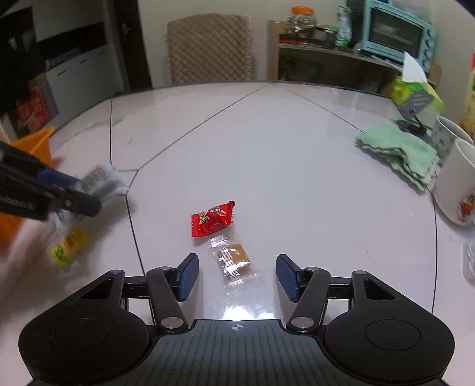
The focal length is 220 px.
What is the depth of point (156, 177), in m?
0.25
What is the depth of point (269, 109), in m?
0.37
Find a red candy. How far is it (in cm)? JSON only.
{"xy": [213, 220], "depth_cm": 18.6}
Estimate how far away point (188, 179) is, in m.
0.25
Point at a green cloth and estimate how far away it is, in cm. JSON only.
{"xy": [408, 154], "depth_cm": 22.5}
